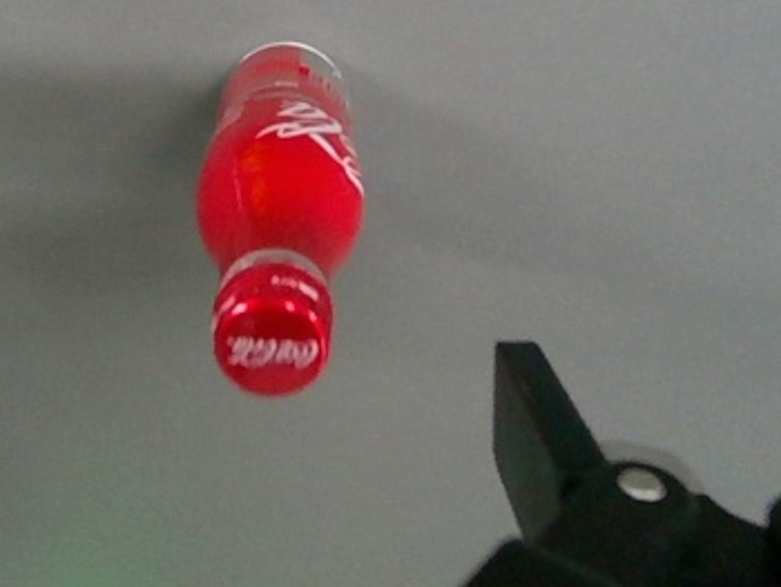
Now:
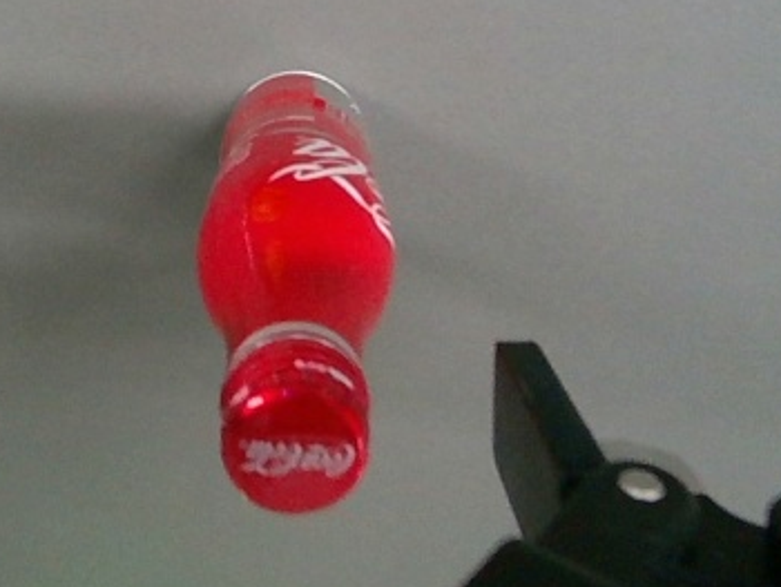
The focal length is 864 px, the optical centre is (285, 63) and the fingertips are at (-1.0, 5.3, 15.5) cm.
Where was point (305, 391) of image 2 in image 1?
[279, 300]
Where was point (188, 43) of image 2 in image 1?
[188, 17]
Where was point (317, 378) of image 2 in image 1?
[289, 291]
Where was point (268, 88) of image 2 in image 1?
[260, 57]
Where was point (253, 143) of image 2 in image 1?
[244, 106]
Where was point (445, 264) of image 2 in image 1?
[423, 218]
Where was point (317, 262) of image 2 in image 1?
[295, 204]
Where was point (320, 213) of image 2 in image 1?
[299, 164]
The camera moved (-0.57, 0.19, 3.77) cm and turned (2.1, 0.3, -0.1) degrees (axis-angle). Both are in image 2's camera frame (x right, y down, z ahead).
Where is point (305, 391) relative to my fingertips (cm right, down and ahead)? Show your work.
In image 1: (279, 300)
Lens distortion: small
Corrected for the turn = (279, 300) rotated by (-2.1, -0.3, 0.1) degrees = (274, 334)
Disparity in y = 334 - 391 = -57 px
Pixels from centre = 334 - 63 = 271 px
Depth = (focal length · move down - pixels from centre · move ahead) / disparity = (864 · 0.19 - 271 · 3.77) / (-57) = (164.16 - 1021.67) / (-57) = -857.51 / (-57) = 15.0 cm
Right of the camera = (x - centre x) · depth / focal length = (305 - 285) · 15.0 / 864 = 0.3 cm
Down from the camera = (y - centre y) · depth / focal length = (391 - 63) · 15.0 / 864 = 5.7 cm
From the fingertips = (right, down, depth) - fingertips = (0.3, 5.7, 15.0) - (-1.0, 5.3, 15.5) = (1.3, 0.4, -0.5) cm
Would closing now pinch that exact spot? yes
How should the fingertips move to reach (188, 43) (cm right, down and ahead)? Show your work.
In image 1: (188, 17)
Lens distortion: small
Corrected for the turn = (188, 17) rotated by (-2.1, -0.3, 0.1) degrees = (184, 49)
Disparity in y = 49 - 43 = 6 px, too small to triangulate
Depth by eye ≈ 31.9 cm
Right of the camera = (x - centre x) · depth / focal length = (188 - 285) · 31.9 / 864 = -3.6 cm
Down from the camera = (y - centre y) · depth / focal length = (43 - 63) · 31.9 / 864 = -0.7 cm
From the fingertips = (right, down, depth) - fingertips = (-3.6, -0.7, 31.9) - (-1.0, 5.3, 15.5) = (-2.6, -6.0, 16.4) cm
Would closing now pinch that exact spot? no
